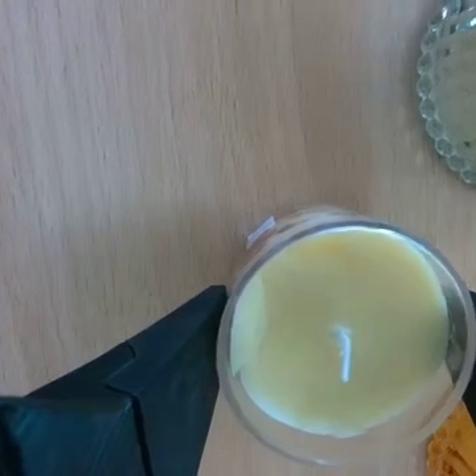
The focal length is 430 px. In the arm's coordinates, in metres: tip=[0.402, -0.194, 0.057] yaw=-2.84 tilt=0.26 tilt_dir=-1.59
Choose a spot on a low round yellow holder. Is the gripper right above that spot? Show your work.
Low round yellow holder: pixel (343, 336)
Where the gripper would land: (343, 307)
Offset right in the picture: about -0.003 m
Offset up in the picture: about -0.001 m
Picture right, in the arm's axes = (cos(yaw), sin(yaw)) = (cos(-2.84), sin(-2.84)) = (-0.955, -0.297)
Picture up, in the arm's axes = (-sin(yaw), cos(yaw)) = (0.297, -0.955)
Move = offset right * picture right + offset up * picture up = -0.003 * (-0.955, -0.297) + (-0.001) * (0.297, -0.955) = (0.003, 0.002) m
Goal = tip + move = (0.402, -0.194) + (0.003, 0.002) = (0.405, -0.192) m
Length of the move = sqrt(0.003^2 + 0.002^2) = 0.004 m
Lined up (within 0.02 m)? 0.004 < 0.02, so yes
